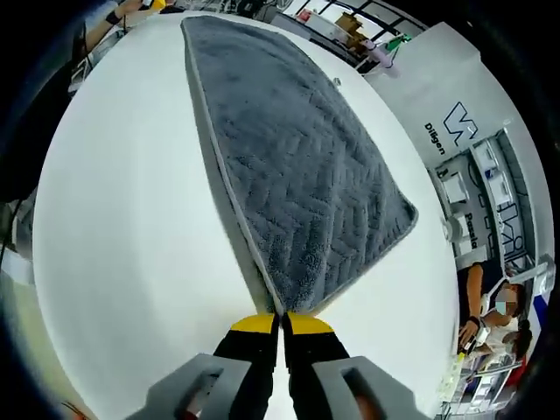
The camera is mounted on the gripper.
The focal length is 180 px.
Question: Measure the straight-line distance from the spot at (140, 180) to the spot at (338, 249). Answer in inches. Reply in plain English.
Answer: Roughly 7.1 in.

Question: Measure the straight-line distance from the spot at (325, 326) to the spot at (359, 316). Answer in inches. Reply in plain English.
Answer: Roughly 4.1 in.

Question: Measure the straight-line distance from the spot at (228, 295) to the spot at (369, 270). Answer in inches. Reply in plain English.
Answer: Roughly 6.1 in.

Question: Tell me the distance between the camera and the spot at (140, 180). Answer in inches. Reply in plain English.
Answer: It's about 3.8 in away.

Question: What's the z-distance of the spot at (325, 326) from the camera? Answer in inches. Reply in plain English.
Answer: It's about 3.2 in away.

